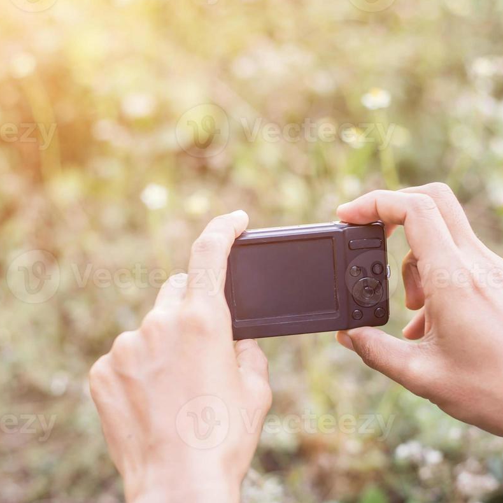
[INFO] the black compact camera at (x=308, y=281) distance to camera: 0.478 meters
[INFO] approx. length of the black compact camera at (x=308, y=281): 0.094 meters
